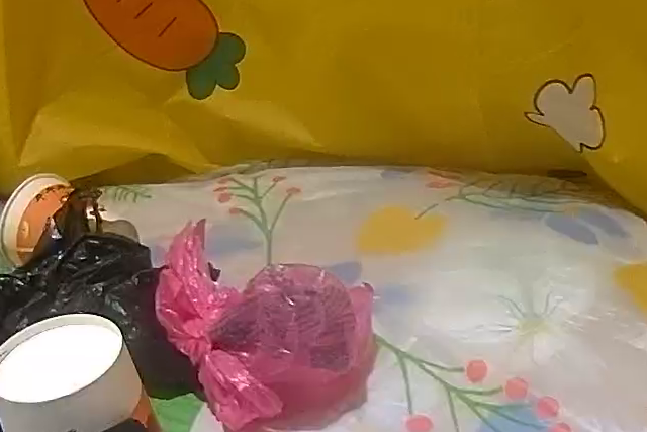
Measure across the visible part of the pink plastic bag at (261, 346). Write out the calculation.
Physical size ≈ 10.8 cm
Edges: (155, 306), (364, 386)
Apparent size = √((364 - 155)² + (386 - 306)²) = 224 px
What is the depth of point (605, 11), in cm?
39.5
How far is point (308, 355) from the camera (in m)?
0.26
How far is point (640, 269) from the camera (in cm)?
38.6
